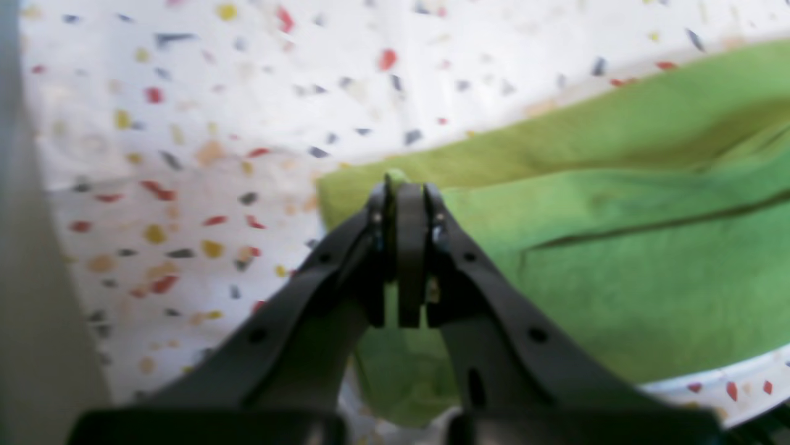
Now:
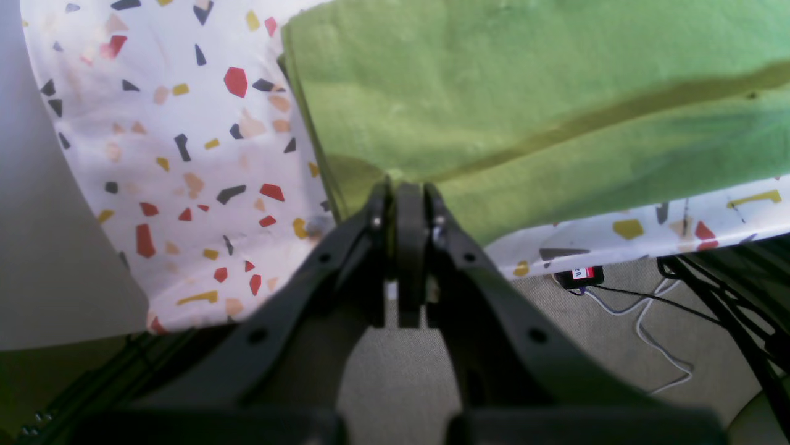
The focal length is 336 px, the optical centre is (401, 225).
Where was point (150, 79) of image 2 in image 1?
[191, 307]
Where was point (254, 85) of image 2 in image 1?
hidden
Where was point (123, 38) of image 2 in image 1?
[174, 278]
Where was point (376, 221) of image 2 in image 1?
on the gripper
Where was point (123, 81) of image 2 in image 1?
[168, 309]
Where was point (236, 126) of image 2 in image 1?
hidden
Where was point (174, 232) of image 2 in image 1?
hidden
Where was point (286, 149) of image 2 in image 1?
hidden
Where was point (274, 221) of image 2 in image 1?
hidden
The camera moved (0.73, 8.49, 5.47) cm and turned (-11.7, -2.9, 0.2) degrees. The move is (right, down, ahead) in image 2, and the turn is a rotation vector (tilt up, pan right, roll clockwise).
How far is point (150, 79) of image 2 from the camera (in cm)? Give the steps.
Same point in image 1: (191, 307)
Lens distortion: small
Without the rotation = (191, 307) rotated by (11.7, 2.9, -0.2) degrees = (219, 236)
Disparity in y = 236 - 79 = 157 px
Pixels from centre = 236 - 225 = 11 px
Depth = (focal length × move down - pixels from centre × move ahead) / disparity = (336 × 8.49 - 11 × 5.47) / 157 = (2852.64 - 60.17) / 157 = 2792.47 / 157 = 17.8 cm
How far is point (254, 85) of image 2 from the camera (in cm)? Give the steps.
Same point in image 1: hidden, so can't triangulate
Estimated depth ≈ 17.4 cm
